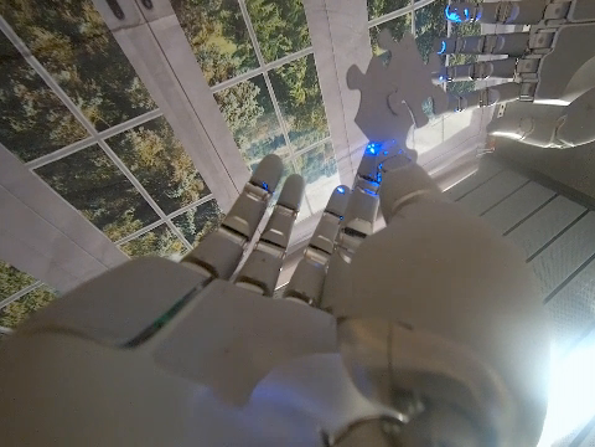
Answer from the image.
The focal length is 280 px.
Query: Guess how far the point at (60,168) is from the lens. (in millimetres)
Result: approx. 567 mm
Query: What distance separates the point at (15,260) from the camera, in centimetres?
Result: approx. 62.4 cm
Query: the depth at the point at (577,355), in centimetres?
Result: approx. 110.4 cm
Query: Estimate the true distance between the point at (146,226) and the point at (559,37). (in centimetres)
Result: approx. 75.6 cm
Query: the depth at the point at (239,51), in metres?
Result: approx. 0.569 m
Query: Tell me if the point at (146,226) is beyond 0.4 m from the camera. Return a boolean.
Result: true
